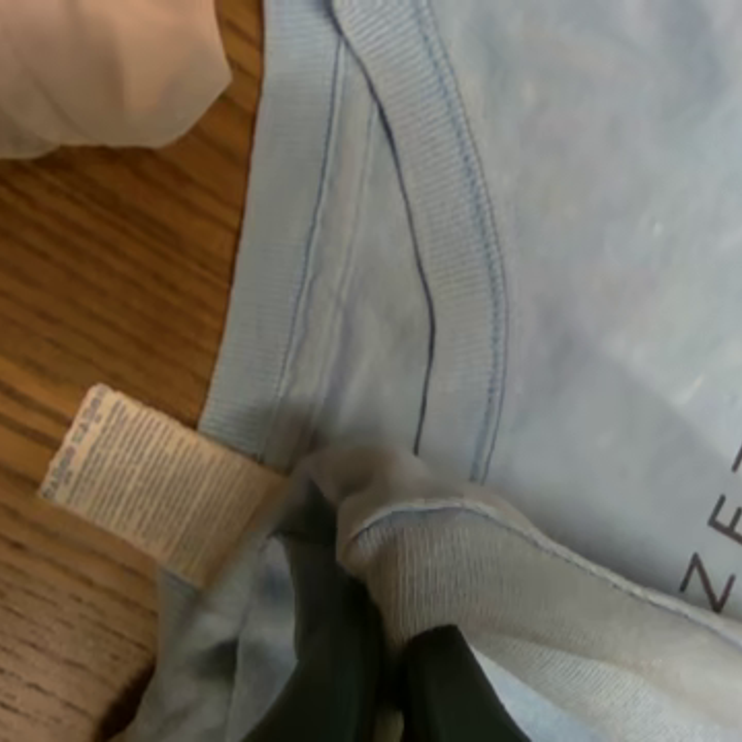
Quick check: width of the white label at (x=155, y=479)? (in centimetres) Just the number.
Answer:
2.7
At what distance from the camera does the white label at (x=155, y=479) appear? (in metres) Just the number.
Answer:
0.141
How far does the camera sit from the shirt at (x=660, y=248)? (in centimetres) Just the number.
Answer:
15.7
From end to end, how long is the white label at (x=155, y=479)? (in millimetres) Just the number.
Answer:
42
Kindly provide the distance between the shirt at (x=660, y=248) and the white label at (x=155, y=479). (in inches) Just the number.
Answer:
4.9
